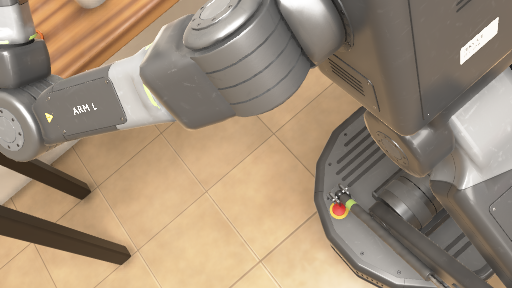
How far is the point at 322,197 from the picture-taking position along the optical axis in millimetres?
1188

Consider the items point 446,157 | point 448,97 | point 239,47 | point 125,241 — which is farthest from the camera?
point 125,241

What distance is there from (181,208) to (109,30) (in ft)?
2.731

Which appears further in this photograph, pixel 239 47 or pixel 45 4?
pixel 45 4

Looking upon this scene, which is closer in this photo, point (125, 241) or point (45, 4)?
point (45, 4)

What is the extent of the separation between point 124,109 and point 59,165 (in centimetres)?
140.5

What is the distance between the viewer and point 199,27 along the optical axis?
40.0cm

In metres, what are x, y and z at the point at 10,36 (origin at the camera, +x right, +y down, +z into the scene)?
(-0.287, -0.126, 0.539)

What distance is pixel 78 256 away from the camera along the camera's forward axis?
62.39 inches

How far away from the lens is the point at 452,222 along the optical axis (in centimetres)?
108.4

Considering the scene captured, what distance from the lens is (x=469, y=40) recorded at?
17.35 inches

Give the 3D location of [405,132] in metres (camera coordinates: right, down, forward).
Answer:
(0.163, -0.013, 0.502)

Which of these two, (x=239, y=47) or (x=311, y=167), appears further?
(x=311, y=167)

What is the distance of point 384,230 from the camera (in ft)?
3.290

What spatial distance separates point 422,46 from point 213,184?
47.64 inches

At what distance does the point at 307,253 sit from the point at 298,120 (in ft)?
1.458

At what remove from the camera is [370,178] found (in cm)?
117.3

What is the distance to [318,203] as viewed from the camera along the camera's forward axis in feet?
3.895

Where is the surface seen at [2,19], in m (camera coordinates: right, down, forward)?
(-0.293, -0.144, 0.532)

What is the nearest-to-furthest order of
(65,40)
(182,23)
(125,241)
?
(182,23) → (65,40) → (125,241)

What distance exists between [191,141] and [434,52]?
4.212 feet

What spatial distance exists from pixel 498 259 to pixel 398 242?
1.002ft

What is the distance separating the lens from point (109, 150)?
5.625 feet
